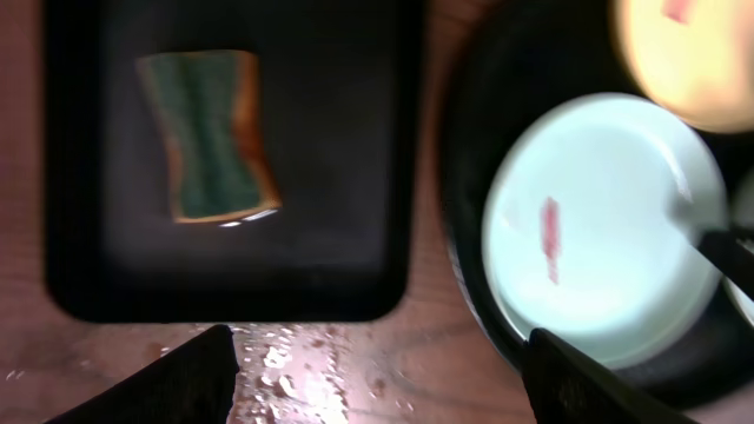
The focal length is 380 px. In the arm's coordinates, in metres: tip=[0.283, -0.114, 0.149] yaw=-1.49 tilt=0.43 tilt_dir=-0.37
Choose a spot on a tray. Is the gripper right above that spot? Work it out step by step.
Tray: pixel (310, 264)
Going straight down, the gripper lands at: (331, 246)
Offset right in the image ≈ -0.014 m
Offset up in the image ≈ -0.011 m
Image right, in the arm's axes = (cos(yaw), sin(yaw)) = (cos(-1.49), sin(-1.49)) = (0.081, -0.997)
Image up, in the arm's axes = (-sin(yaw), cos(yaw)) = (0.997, 0.081)
Move = offset right × image right + offset up × image up = -0.014 × (0.081, -0.997) + (-0.011) × (0.997, 0.081) = (-0.012, 0.013) m
Target = tip + move = (0.283, -0.114) + (-0.012, 0.013) = (0.271, -0.101) m
Distance to move = √((-0.012)² + 0.013²) = 0.018 m
Lined up (within 0.02 m)? 0.018 < 0.02, so yes
